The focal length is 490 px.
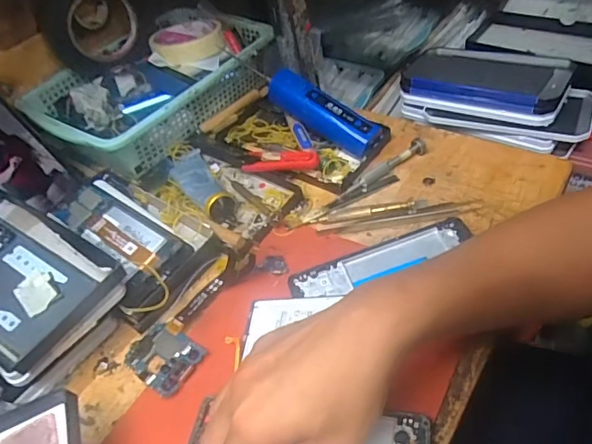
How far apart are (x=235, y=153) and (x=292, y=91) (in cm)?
9.0

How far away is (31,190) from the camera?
1.647 ft

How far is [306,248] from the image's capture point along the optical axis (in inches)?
17.50

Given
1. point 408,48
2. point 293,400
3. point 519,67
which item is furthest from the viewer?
point 408,48

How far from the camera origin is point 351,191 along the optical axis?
488 millimetres

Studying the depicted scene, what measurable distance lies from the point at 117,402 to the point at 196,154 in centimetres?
27.0

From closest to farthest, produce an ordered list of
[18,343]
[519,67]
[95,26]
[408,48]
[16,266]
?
[18,343]
[16,266]
[519,67]
[95,26]
[408,48]

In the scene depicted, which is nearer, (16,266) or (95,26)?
(16,266)

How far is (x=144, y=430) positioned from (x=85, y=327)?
8.9cm

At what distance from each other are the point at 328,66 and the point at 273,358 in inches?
24.61

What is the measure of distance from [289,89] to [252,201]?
0.432 ft

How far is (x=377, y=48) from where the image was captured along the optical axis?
81.1 cm

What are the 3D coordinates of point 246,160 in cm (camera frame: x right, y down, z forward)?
(-5.1, -6.4, 51.7)

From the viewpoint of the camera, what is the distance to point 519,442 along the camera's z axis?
0.502 meters

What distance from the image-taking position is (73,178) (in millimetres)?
534

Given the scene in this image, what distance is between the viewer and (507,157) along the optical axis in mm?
484

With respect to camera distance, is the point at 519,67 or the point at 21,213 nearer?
the point at 21,213

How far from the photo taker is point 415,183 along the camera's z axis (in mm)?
481

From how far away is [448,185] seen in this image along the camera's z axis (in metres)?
0.473

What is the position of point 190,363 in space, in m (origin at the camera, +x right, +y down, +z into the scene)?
(-0.080, 0.108, 0.381)

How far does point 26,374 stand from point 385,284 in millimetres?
264

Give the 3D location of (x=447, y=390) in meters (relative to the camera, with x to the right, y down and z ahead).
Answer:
(0.107, 0.118, 0.337)
